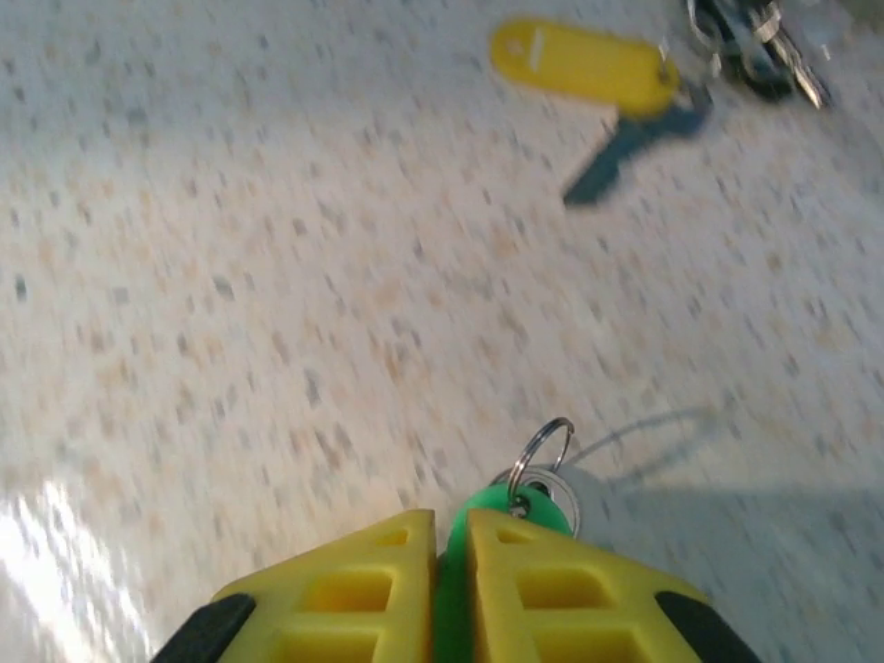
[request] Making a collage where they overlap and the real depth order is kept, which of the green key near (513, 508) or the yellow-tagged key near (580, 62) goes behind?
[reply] the yellow-tagged key
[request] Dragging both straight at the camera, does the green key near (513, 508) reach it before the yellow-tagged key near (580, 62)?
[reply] yes
